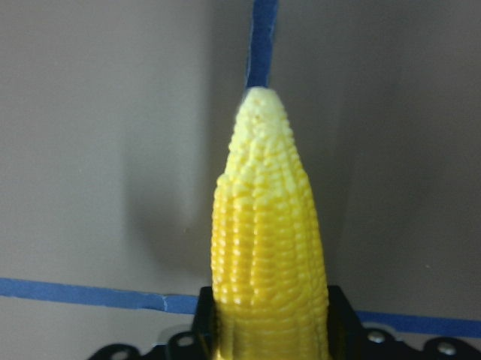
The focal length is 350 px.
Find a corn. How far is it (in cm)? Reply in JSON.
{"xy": [269, 286], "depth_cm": 13.0}
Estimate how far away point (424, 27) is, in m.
0.146
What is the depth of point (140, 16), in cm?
14.5
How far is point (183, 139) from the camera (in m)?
0.156
